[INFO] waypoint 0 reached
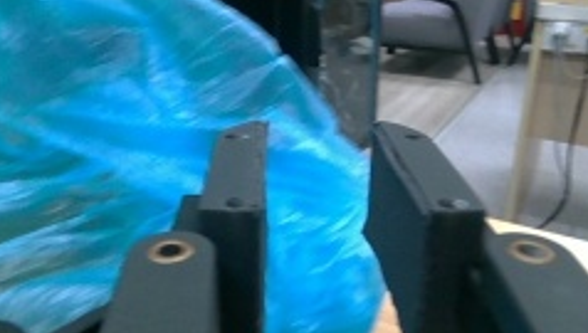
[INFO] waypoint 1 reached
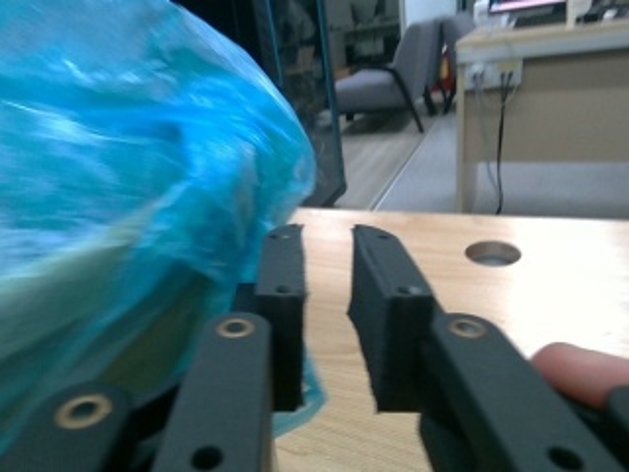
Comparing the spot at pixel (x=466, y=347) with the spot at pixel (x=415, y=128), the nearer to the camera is the spot at pixel (x=466, y=347).
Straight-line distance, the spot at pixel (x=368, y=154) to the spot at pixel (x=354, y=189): 64 centimeters.
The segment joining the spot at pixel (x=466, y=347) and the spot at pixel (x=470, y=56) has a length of 156 centimeters.
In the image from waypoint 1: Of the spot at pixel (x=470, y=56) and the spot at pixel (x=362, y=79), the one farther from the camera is the spot at pixel (x=362, y=79).
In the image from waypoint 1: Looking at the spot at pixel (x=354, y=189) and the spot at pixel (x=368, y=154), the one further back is the spot at pixel (x=368, y=154).
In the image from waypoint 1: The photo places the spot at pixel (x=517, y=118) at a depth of 146 centimeters.
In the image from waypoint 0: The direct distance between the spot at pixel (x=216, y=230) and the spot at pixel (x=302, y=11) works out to 150 centimeters.
